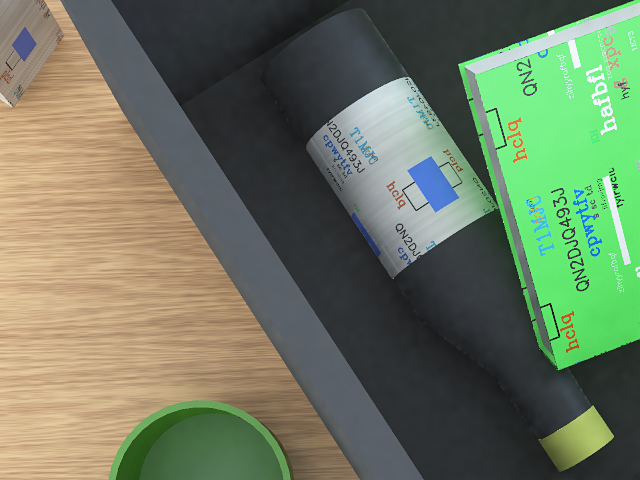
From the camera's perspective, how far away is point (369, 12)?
0.711 m

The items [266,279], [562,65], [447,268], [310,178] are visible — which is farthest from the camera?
[310,178]

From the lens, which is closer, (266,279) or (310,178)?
(266,279)

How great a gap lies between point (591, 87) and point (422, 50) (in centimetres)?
14.5

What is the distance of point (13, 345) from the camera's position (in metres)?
0.689

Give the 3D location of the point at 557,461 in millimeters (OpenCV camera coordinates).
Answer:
(108, 101, 642)

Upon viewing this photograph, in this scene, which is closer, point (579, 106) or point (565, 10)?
point (579, 106)

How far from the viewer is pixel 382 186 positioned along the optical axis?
0.640m

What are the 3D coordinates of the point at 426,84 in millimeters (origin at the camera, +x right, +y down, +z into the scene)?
(53, -78, 706)

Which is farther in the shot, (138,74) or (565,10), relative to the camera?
(565,10)

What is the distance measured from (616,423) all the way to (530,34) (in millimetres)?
198

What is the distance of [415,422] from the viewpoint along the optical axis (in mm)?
680

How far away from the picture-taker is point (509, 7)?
28.03 inches

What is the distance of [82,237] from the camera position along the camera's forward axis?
2.289 ft

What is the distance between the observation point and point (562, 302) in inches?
23.94

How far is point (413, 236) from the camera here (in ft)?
2.090

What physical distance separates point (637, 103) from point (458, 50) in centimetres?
14.2

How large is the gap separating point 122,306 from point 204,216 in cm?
22.9

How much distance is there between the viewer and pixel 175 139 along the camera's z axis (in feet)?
1.572

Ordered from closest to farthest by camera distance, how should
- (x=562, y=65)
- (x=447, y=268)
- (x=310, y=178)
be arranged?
(x=562, y=65) → (x=447, y=268) → (x=310, y=178)

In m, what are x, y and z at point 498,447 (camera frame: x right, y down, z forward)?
(0.086, 0.100, 0.678)

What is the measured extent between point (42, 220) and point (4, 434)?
10.6cm

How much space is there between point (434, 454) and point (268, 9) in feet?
0.739
